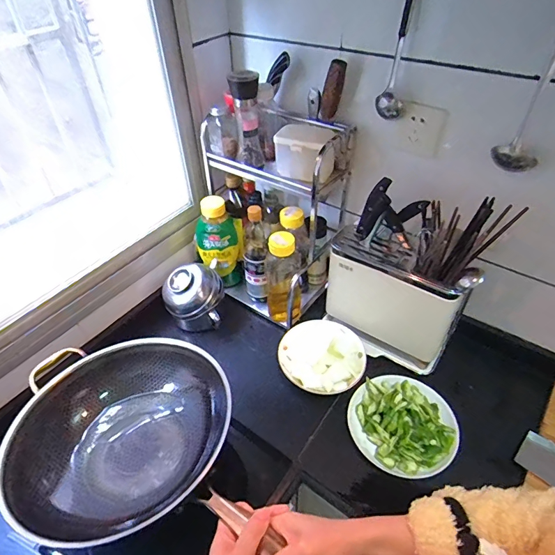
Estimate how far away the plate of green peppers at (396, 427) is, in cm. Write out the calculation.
Edge pixels: (347, 427), (458, 427)
Real size ≈ 20.8 cm
Apparent size = 458 - 347 = 111 px
Focal length ≈ 400 px
Distance from the camera = focal length × real size / apparent size = 400 × 20.8 / 111 = 75.0 cm
